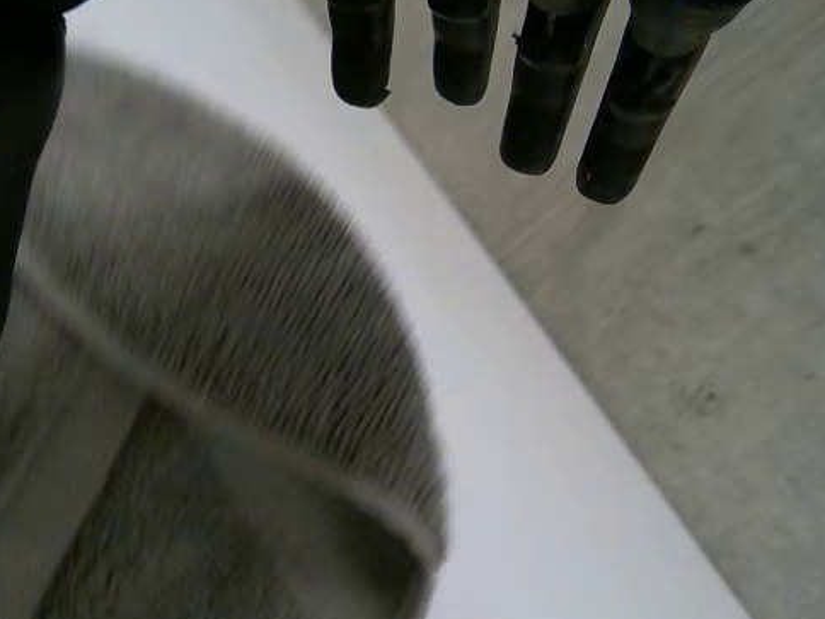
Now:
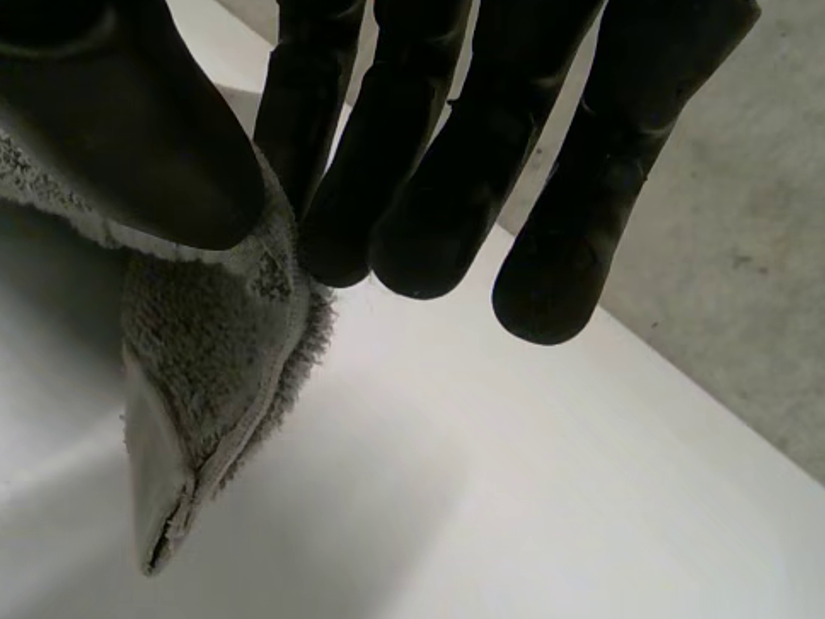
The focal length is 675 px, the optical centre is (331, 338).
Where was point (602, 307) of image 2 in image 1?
[743, 606]
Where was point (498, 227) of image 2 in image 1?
[637, 466]
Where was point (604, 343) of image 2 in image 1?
out of view
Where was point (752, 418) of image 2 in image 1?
out of view
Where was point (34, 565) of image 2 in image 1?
out of view
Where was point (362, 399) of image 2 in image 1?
out of view
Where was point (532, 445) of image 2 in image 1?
out of view
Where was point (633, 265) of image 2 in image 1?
[797, 571]
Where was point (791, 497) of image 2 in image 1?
out of view
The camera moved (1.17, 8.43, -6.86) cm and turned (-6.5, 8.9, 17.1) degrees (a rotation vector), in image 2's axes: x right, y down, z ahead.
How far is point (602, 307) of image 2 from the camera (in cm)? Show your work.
Match in image 1: (743, 606)
Lens distortion: small
Corrected for the turn = (743, 606) rotated by (6.5, -8.9, -17.1) degrees = (645, 402)
Disparity in y = 402 - 307 = 95 px
Pixels from centre = 402 - 338 = 64 px
Depth = (focal length · move down - pixels from centre · move ahead) / disparity = (675 · 8.43 - 64 · (-6.86)) / 95 = (5690.25 - (-439.04)) / 95 = 6129.29 / 95 = 64.5 cm
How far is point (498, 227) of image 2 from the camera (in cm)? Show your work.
Match in image 1: (637, 466)
Lens distortion: small
Corrected for the turn = (637, 466) rotated by (6.5, -8.9, -17.1) degrees = (529, 310)
Disparity in y = 310 - 227 = 83 px
Pixels from centre = 310 - 338 = -28 px
Depth = (focal length · move down - pixels from centre · move ahead) / disparity = (675 · 8.43 - (-28) · (-6.86)) / 83 = (5690.25 - 192.08) / 83 = 5498.17 / 83 = 66.2 cm
